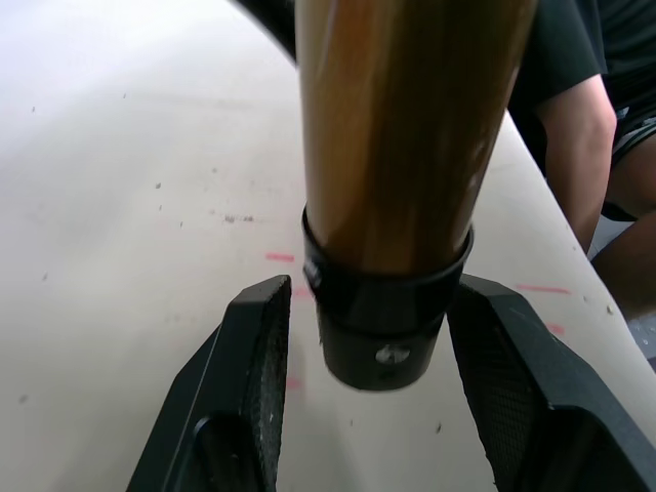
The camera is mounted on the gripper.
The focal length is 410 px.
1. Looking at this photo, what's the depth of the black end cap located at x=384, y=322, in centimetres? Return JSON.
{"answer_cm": 7.0}
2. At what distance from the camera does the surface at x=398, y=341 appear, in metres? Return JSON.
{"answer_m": 0.074}
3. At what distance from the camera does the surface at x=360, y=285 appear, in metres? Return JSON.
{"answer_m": 0.065}
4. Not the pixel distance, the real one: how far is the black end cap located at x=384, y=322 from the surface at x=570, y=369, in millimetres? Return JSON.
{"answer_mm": 30}
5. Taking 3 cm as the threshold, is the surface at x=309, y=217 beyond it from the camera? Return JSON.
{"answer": true}
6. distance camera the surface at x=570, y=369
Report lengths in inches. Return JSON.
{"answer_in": 2.4}
